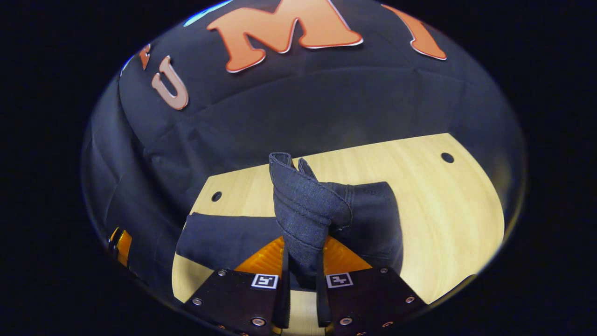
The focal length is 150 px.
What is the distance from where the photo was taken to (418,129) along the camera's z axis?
0.356 m

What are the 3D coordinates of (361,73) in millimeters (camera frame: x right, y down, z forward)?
(143, -259, 256)

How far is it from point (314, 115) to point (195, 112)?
0.350 m

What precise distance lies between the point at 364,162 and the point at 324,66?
26.1 centimetres

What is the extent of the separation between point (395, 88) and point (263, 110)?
0.355 meters

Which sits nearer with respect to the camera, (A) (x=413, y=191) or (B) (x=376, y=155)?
(A) (x=413, y=191)

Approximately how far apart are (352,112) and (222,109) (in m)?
0.344

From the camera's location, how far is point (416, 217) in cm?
16.6

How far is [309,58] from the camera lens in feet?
0.759

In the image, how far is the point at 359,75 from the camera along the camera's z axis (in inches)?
10.27

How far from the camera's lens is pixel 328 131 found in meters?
0.393

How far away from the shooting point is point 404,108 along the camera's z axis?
0.313 m

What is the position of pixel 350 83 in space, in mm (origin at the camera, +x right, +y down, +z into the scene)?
(118, -234, 281)

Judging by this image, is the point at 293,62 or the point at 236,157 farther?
the point at 236,157

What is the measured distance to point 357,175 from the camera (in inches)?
11.08

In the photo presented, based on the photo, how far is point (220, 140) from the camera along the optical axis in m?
0.419

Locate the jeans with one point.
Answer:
[303, 210]
